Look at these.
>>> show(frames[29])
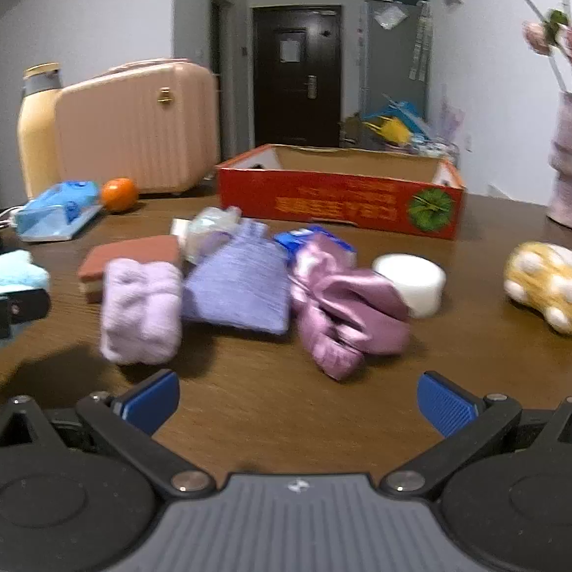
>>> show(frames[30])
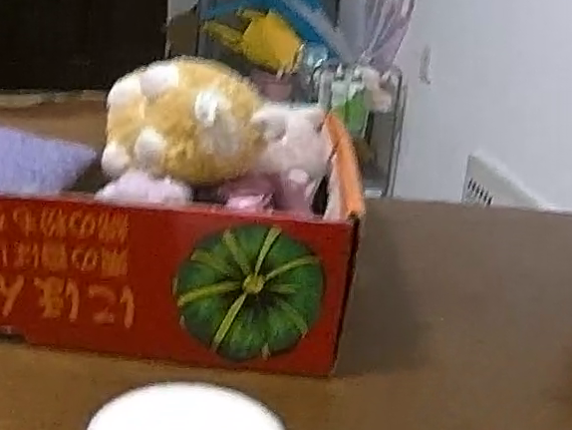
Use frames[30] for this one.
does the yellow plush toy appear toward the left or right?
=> left
